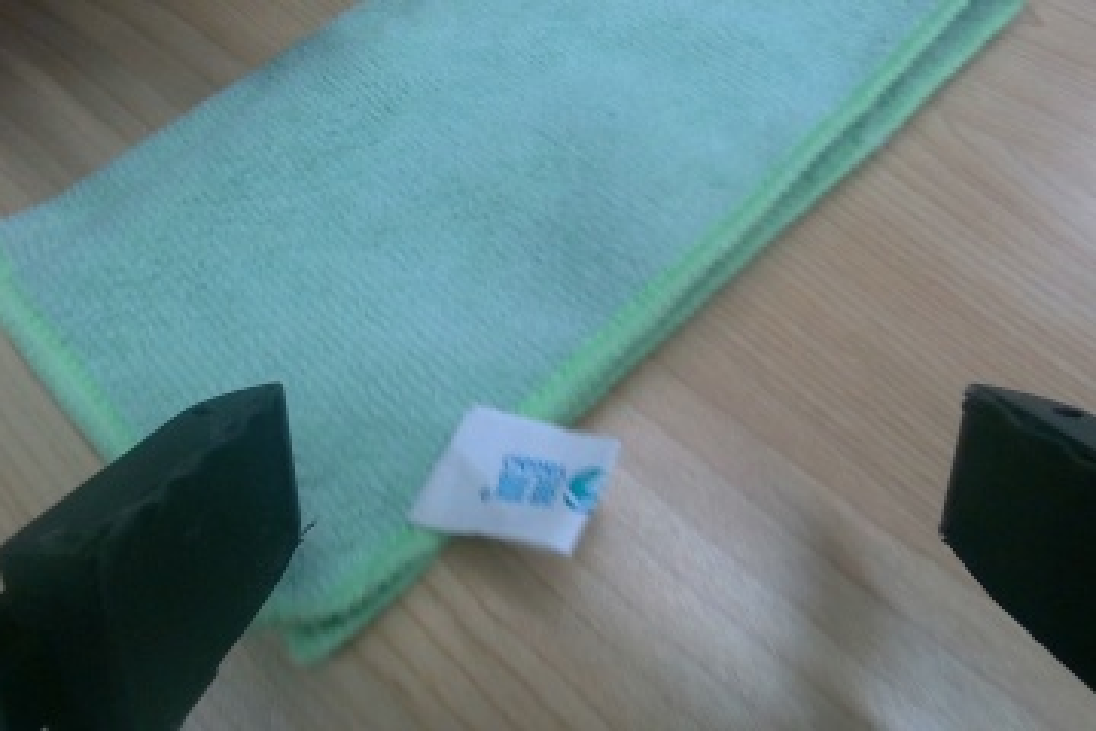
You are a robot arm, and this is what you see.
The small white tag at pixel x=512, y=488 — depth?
Approximately 0.106 meters.

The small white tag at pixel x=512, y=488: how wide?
I'd say 0.019 meters.

